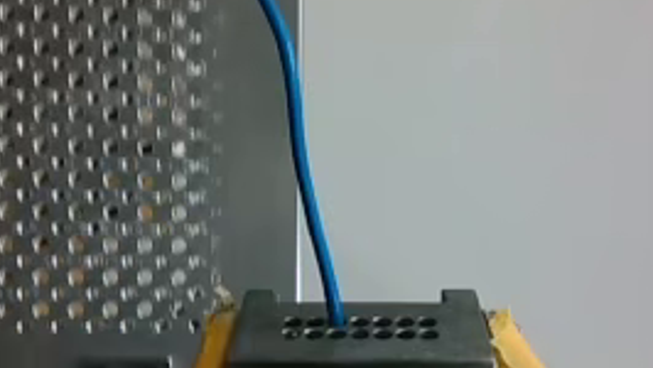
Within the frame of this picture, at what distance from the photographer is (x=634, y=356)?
49.3 centimetres

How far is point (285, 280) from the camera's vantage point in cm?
45.6

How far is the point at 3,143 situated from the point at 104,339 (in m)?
0.13

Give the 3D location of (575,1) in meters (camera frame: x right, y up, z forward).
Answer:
(0.163, 0.119, 0.490)

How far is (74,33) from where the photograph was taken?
45.5 cm

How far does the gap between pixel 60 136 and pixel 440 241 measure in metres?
0.24

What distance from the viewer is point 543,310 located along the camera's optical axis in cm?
48.9

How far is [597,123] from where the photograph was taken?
0.49 metres

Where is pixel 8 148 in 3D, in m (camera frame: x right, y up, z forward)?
(-0.190, 0.021, 0.453)

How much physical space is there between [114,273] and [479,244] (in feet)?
0.77

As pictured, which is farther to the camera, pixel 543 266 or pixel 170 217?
pixel 543 266

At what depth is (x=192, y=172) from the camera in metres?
0.46

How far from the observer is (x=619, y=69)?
490 mm

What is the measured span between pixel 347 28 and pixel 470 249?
0.536ft

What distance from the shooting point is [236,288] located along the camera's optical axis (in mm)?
454

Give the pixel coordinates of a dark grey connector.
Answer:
[359,347]

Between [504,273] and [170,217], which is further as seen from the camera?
[504,273]

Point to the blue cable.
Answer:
[298,106]
